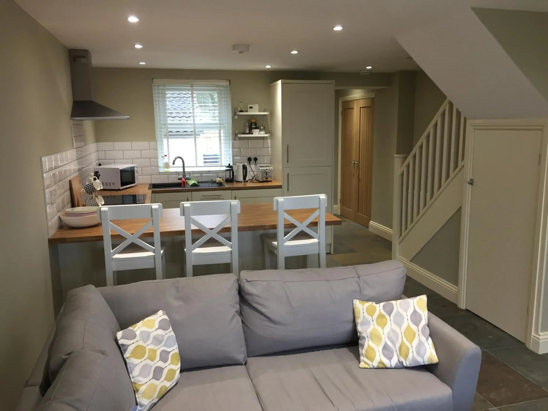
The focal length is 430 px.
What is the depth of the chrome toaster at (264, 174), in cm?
595.3
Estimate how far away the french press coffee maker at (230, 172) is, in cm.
589.8
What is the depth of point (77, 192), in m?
3.928
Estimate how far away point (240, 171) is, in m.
5.824
